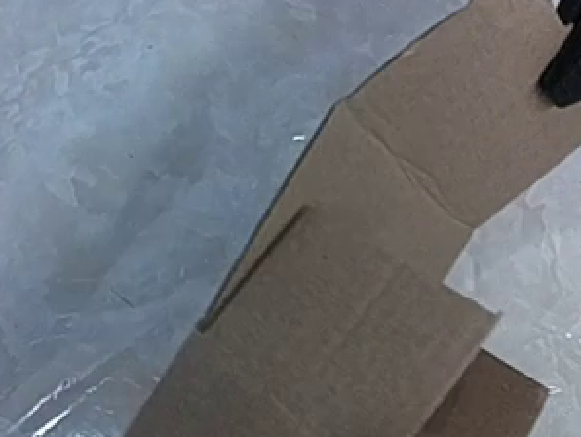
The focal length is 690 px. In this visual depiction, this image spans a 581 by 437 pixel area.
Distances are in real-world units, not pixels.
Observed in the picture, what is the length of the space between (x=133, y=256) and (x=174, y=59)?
10.4cm

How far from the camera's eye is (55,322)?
0.27 meters

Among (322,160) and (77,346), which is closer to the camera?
(322,160)

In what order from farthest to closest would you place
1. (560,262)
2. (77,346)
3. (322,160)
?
(560,262) → (77,346) → (322,160)

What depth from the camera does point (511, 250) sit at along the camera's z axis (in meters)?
0.31

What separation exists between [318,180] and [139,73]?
0.19 meters

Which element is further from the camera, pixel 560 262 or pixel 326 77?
pixel 326 77

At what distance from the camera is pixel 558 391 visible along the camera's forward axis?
0.930 ft

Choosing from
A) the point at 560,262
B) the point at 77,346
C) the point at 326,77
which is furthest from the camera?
the point at 326,77

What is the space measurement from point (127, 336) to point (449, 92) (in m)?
0.17

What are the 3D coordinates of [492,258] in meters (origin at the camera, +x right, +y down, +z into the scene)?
(0.092, 0.018, 0.305)

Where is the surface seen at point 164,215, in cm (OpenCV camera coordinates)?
(-5.5, -0.1, 29.8)

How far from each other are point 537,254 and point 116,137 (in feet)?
0.67

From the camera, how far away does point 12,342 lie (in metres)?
0.27

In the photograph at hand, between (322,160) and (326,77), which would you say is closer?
(322,160)

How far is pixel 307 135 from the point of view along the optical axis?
321 mm

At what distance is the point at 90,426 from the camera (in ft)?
0.85

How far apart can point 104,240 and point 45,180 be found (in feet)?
0.14

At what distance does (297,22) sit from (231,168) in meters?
0.09

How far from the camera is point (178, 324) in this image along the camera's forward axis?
280 mm

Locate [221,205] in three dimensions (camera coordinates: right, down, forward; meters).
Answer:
(-0.030, -0.006, 0.302)

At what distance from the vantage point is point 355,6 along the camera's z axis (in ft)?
1.17

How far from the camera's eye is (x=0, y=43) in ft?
1.07
